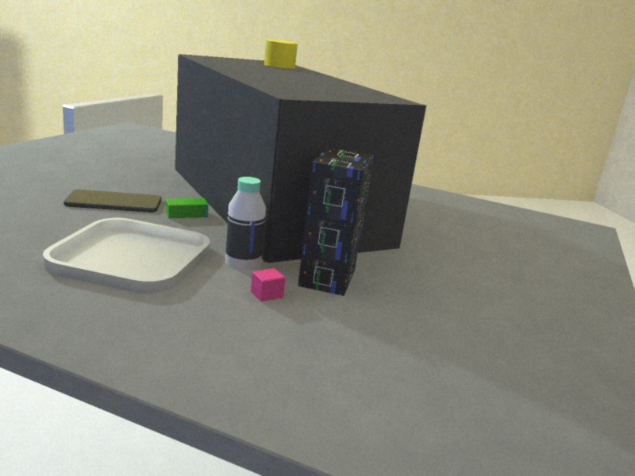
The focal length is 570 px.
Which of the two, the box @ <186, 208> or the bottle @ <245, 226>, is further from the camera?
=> The box
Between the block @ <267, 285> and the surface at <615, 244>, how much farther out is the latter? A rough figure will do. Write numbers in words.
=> Fifteen inches
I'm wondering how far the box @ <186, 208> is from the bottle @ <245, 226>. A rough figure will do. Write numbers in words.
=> Eight inches
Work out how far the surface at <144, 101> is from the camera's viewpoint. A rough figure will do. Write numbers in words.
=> Eighty-five inches
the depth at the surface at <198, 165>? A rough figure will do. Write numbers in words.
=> Forty-two inches
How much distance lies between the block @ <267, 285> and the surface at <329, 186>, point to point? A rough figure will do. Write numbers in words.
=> Six inches
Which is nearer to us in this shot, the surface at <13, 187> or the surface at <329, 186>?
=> The surface at <329, 186>
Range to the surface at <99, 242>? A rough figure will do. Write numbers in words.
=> Thirty-two inches
